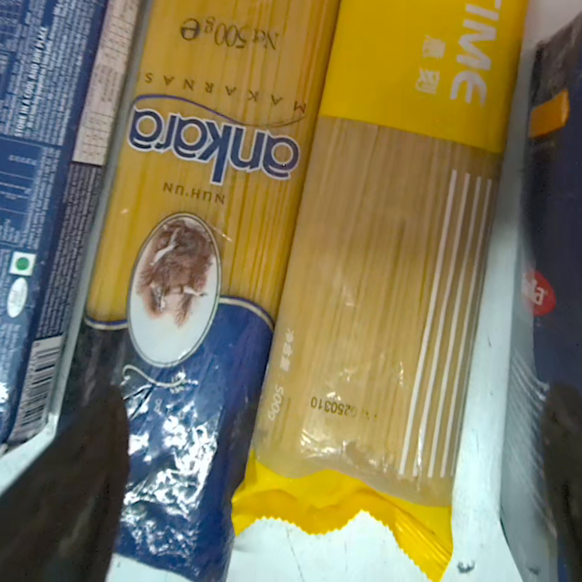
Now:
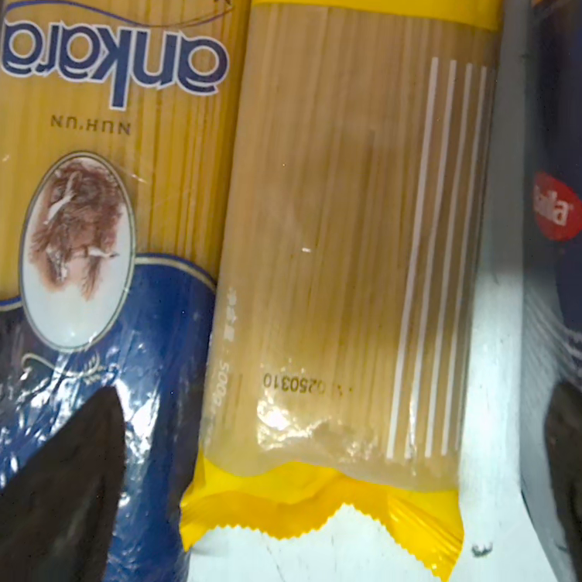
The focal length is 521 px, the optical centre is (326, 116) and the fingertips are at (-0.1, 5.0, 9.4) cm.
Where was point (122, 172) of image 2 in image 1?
[215, 232]
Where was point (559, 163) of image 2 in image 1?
[539, 259]
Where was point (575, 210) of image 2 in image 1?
[548, 294]
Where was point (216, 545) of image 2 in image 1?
[252, 542]
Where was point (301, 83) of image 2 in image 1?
[354, 178]
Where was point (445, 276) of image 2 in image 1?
[452, 336]
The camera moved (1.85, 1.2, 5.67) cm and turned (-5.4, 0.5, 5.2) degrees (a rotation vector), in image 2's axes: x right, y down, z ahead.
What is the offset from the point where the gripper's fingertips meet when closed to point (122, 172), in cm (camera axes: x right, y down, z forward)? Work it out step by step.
Same point in image 1: (215, 232)
Lens distortion: small
Corrected for the turn = (215, 232) rotated by (5.4, -0.5, -5.2) degrees = (221, 191)
Disparity in x = 221 - 122 = 99 px
Pixels from centre = 221 - 326 = -105 px
Depth = (focal length * move right - pixels from centre * move ahead) / disparity = (521 * 1.85 - (-105) * 5.67) / 99 = (963.85 - (-595.35)) / 99 = 1559.2 / 99 = 15.7 cm
Right of the camera = (x - centre x) * depth / focal length = (122 - 326) * 15.7 / 521 = -6.1 cm
Down from the camera = (y - centre y) * depth / focal length = (172 - 116) * 15.7 / 521 = 1.7 cm
Offset = (right, down, depth) - fingertips = (-6.1, 1.7, 15.7) - (-0.1, 5.0, 9.4) = (-6.0, -3.3, 6.3) cm
If I closed now, would that point be between the fingertips? no
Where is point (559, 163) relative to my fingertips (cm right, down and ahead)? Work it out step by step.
Same point in image 1: (539, 259)
Lens distortion: small, but non-square pixels can throw off triangulation
Depth ≈ 13.3 cm
Right of the camera = (x - centre x) * depth / focal length = (559 - 326) * 13.3 / 521 = 5.9 cm
Down from the camera = (y - centre y) * depth / focal length = (163 - 116) * 13.3 / 521 = 1.2 cm
Offset = (right, down, depth) - fingertips = (5.9, 1.2, 13.3) - (-0.1, 5.0, 9.4) = (6.0, -3.8, 3.9) cm
If I closed now, would that point be between the fingertips? no
